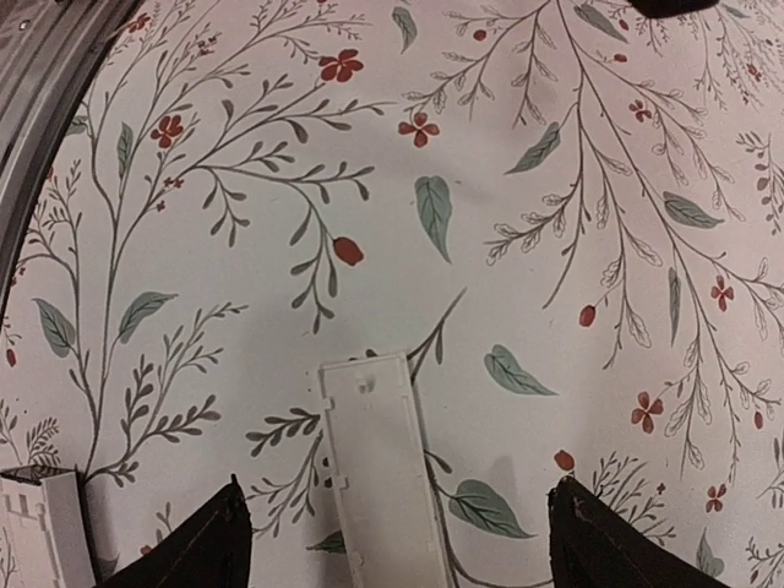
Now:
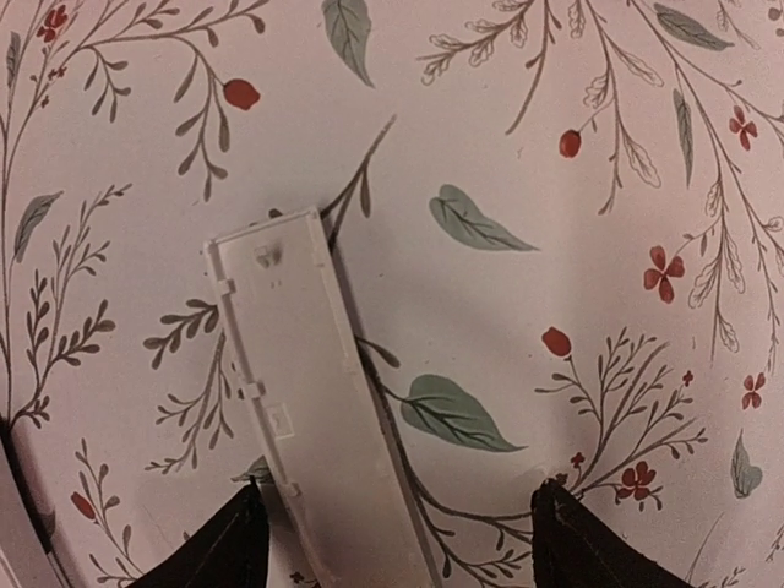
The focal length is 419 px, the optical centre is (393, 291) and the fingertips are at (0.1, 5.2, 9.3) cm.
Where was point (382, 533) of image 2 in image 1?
out of view
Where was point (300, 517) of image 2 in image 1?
[362, 580]
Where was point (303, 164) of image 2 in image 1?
[394, 318]
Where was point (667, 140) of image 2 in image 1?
[659, 310]
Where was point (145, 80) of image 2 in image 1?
[263, 217]
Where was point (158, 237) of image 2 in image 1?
[270, 354]
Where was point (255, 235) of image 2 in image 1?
[354, 368]
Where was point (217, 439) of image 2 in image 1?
[300, 516]
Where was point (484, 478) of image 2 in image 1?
[503, 557]
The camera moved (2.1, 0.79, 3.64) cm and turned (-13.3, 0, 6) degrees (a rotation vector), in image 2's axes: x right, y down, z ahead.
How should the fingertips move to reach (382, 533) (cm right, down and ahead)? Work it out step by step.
In image 1: out of view, so can't triangulate
Depth: about 9.5 cm
Right of the camera: about -0.3 cm
Down from the camera: about 6.2 cm
Offset = (right, down, depth) - fingertips = (-0.3, 6.2, 9.5) - (0.1, 5.2, 9.3) = (-0.4, 1.0, 0.2) cm
Between the fingers? yes
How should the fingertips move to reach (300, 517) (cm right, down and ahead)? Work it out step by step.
In image 1: (362, 580)
Lens distortion: too large to triangulate
Depth: about 9.5 cm
Right of the camera: about -2.4 cm
Down from the camera: about 5.8 cm
Offset = (right, down, depth) - fingertips = (-2.4, 5.8, 9.5) - (0.1, 5.2, 9.3) = (-2.5, 0.6, 0.2) cm
Between the fingers? maybe
